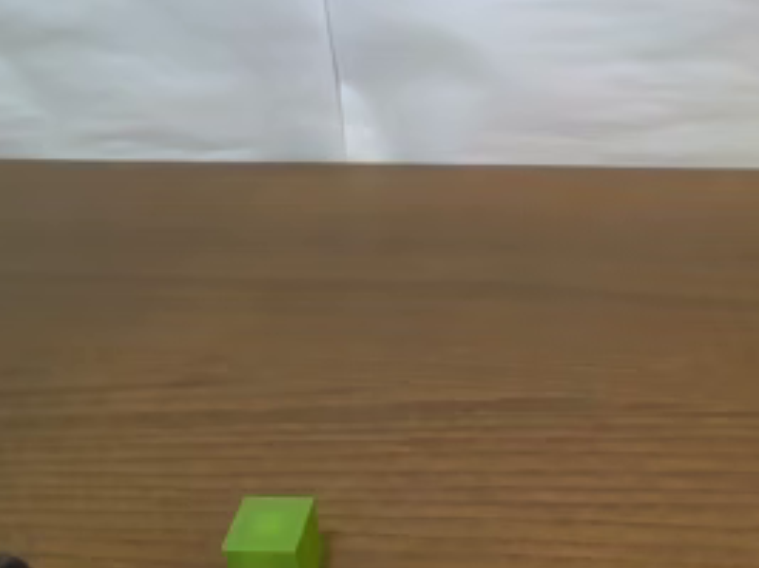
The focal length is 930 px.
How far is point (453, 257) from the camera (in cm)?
54.5
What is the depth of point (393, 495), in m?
0.38
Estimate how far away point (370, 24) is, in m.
0.62
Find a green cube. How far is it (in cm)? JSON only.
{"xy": [277, 541], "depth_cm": 32.3}
